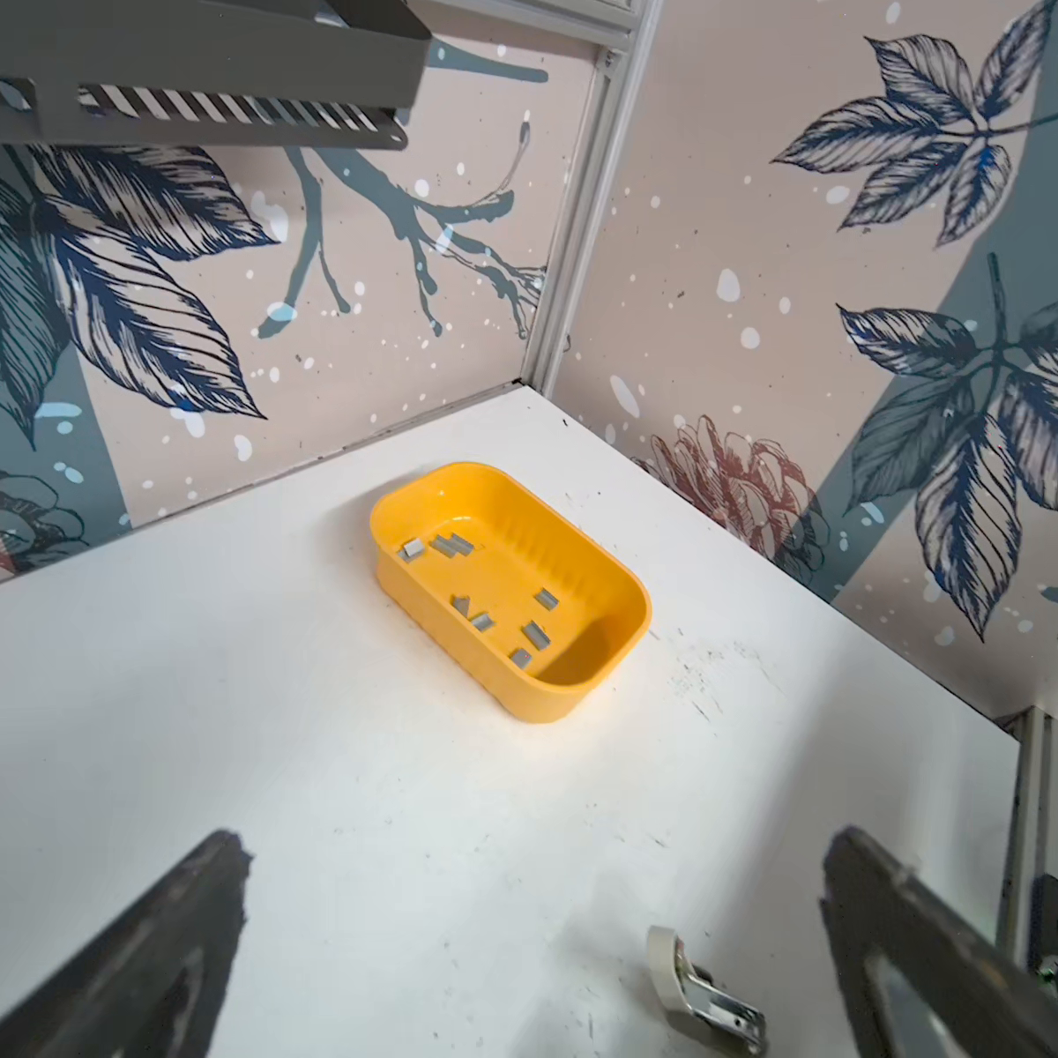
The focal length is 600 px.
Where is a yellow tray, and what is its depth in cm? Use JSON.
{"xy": [532, 556], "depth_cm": 60.2}
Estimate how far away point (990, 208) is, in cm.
51.2
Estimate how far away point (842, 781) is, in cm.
52.1
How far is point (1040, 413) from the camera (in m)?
0.546
